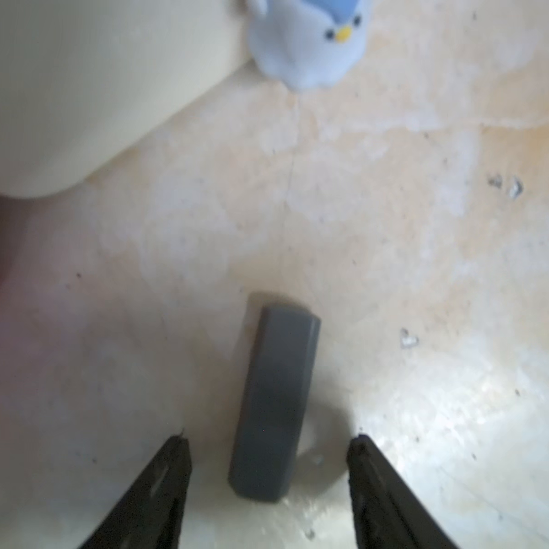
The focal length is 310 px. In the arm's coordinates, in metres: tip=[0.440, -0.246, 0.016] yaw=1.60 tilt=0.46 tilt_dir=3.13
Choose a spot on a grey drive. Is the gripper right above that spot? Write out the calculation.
Grey drive: pixel (276, 404)
Spot straight below the gripper: (276, 449)
Offset right in the image: about -0.001 m
Offset up in the image: about 0.015 m
Image right, in the arm's axes = (cos(yaw), sin(yaw)) = (cos(1.60), sin(1.60)) = (-0.029, 1.000)
Image up, in the arm's axes = (-sin(yaw), cos(yaw)) = (-1.000, -0.029)
Move = offset right * image right + offset up * image up = -0.001 * (-0.029, 1.000) + 0.015 * (-1.000, -0.029) = (-0.015, -0.001) m
Target = tip + move = (0.440, -0.246) + (-0.015, -0.001) = (0.425, -0.247) m
Length of the move = sqrt((-0.015)^2 + (-0.001)^2) = 0.015 m
Lined up (within 0.02 m)? 0.015 < 0.02, so yes
